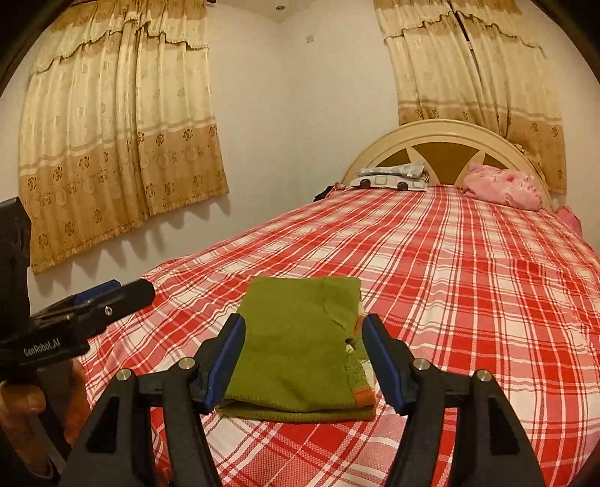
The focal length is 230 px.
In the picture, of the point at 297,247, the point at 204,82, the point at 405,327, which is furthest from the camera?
the point at 204,82

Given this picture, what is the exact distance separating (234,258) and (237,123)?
1.497 meters

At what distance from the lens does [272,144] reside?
6.475 feet

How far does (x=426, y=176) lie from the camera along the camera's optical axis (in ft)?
4.968

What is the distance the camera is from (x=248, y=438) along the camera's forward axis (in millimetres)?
199

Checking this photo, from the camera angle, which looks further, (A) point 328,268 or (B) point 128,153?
(B) point 128,153

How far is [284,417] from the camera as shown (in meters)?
0.221

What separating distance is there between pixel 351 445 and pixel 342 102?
2.322 meters

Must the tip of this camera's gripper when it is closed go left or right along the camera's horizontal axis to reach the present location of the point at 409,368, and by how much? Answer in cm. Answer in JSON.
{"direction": "right", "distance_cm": 4.4}

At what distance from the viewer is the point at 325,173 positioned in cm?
219.1

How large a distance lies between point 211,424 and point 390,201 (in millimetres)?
1220

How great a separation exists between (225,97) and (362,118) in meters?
1.196

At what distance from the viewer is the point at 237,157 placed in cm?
170.2

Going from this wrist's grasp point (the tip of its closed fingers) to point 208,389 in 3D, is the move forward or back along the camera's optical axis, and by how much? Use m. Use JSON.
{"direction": "back", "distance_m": 0.057}

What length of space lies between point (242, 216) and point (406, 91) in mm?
1758

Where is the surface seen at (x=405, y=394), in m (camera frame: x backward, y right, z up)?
(-0.068, 0.039, -0.051)

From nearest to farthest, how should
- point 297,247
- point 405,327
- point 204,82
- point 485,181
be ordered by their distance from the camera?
1. point 405,327
2. point 297,247
3. point 485,181
4. point 204,82

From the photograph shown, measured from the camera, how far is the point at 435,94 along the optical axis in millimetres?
1240

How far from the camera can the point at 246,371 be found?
0.253 m

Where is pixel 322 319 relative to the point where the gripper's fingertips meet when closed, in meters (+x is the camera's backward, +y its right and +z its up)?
(-0.193, 0.030, -0.053)

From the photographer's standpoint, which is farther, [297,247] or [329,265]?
[297,247]

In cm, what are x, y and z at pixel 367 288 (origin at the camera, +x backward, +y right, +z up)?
(-45.3, 13.5, -6.3)

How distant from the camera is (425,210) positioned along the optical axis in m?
0.917

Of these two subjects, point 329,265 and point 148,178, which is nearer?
point 329,265

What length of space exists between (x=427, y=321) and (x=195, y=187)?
1.542 metres

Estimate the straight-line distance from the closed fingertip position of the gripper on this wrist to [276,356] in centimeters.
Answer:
17.0

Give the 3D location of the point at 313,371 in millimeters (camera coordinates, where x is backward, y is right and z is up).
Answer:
(-246, 14, -133)
